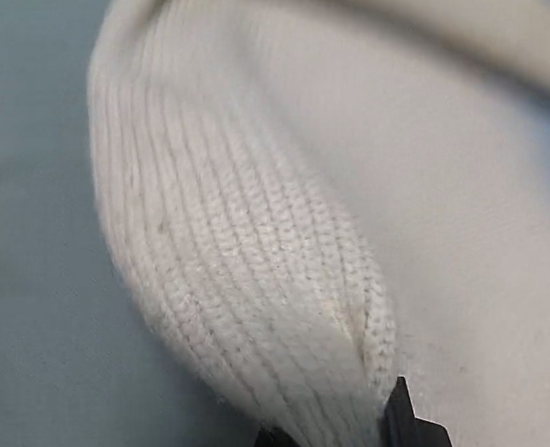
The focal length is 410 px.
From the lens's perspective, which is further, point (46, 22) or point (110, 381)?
point (46, 22)

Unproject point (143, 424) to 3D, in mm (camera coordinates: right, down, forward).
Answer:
(-69, 95, 179)

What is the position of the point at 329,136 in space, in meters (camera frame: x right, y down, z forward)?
(0.028, -0.047, 0.217)

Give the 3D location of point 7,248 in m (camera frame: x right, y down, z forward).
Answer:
(-0.148, 0.008, 0.190)

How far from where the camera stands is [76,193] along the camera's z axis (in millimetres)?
208

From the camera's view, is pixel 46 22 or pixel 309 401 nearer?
pixel 309 401

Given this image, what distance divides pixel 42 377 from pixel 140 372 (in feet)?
0.182

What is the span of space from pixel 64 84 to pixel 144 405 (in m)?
0.191

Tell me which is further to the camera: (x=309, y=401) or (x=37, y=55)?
(x=37, y=55)

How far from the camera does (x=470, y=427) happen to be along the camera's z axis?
0.567 feet

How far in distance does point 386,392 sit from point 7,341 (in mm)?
190

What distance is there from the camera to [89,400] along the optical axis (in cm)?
17.8

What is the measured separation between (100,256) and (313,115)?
0.135 m

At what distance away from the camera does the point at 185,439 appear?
7.05 inches

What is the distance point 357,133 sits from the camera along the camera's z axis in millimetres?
222

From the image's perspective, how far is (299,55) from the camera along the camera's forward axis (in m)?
0.230

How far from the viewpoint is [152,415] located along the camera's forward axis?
0.181 meters

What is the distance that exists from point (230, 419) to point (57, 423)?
0.093m

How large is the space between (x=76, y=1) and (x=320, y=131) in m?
0.206

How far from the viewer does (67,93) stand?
8.69 inches

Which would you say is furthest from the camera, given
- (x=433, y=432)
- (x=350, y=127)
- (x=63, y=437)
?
(x=350, y=127)

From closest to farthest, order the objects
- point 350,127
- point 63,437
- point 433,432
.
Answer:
point 433,432
point 63,437
point 350,127

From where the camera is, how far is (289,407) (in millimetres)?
92
